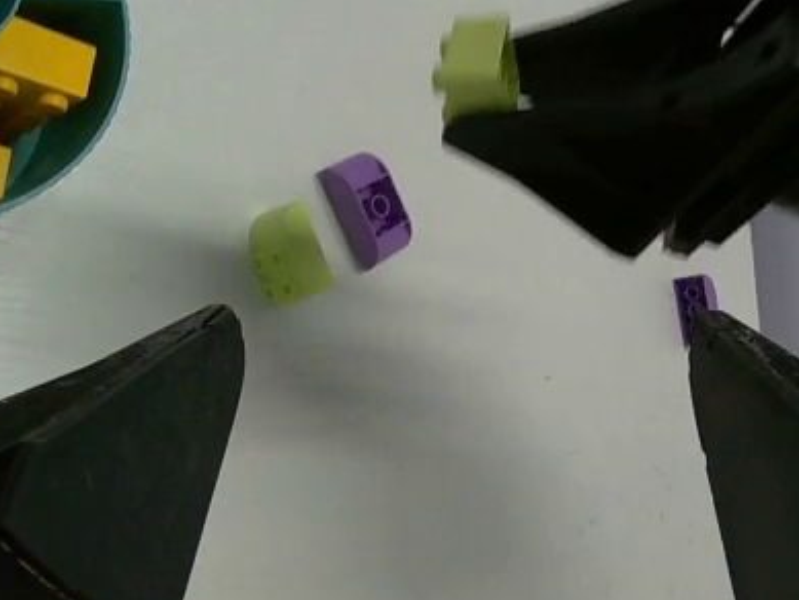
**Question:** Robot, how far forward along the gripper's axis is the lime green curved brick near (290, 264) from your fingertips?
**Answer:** About 16.3 cm, forward only.

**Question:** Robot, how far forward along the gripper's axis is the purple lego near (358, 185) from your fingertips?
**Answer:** About 22.7 cm, forward only.

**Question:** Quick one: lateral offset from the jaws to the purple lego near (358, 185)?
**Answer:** That's 7.1 cm to the left.

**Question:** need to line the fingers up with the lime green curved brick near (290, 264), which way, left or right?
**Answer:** I'd say left.

